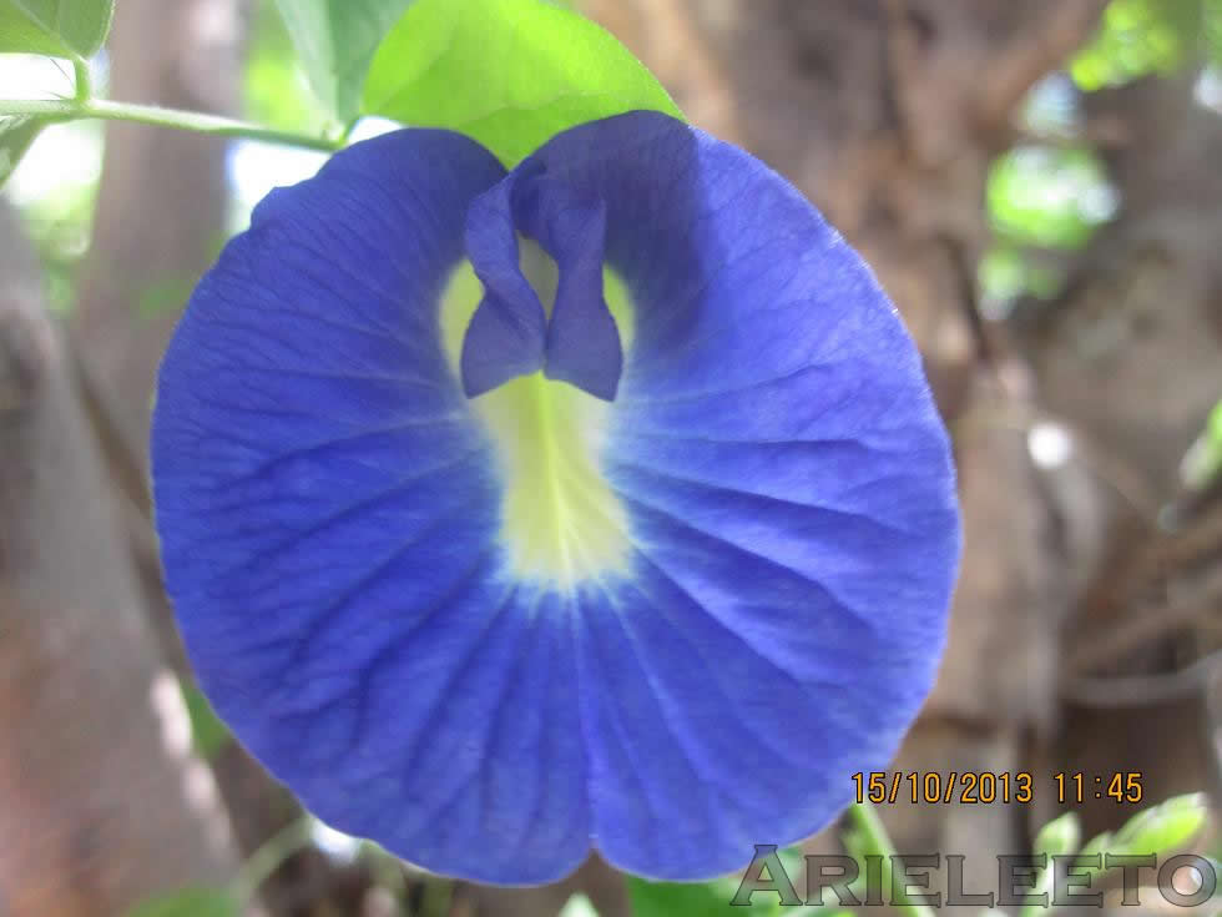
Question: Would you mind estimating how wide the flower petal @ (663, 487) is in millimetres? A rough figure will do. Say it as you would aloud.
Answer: forty-three millimetres

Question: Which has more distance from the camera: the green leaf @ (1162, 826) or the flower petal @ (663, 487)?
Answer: the green leaf

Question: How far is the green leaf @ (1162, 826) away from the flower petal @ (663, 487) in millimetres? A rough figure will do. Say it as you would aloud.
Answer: fifty millimetres

